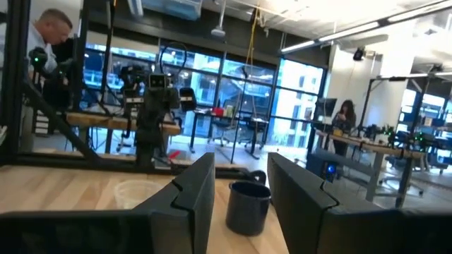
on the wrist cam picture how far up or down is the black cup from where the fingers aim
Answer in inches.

12 down

